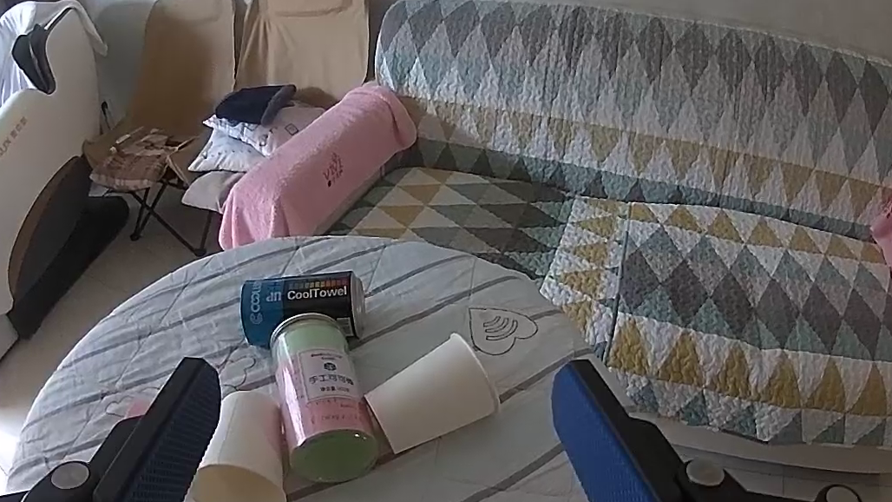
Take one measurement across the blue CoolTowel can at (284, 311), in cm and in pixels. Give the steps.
Actual span: about 11.6 cm
Edge pixels: (241, 315), (362, 305)
Apparent span = sqrt((362 - 241)^2 + (315 - 305)^2) = 121 px
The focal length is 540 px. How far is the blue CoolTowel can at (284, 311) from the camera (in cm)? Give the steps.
Distance = focal length * actual span / apparent span = 540 * 11.6 / 121 = 51.8 cm
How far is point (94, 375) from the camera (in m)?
0.500
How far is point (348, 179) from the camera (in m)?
1.318
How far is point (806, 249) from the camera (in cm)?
99.4
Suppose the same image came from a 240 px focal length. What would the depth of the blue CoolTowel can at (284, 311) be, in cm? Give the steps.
Distance = focal length * actual span / apparent span = 240 * 11.6 / 121 = 23.0 cm
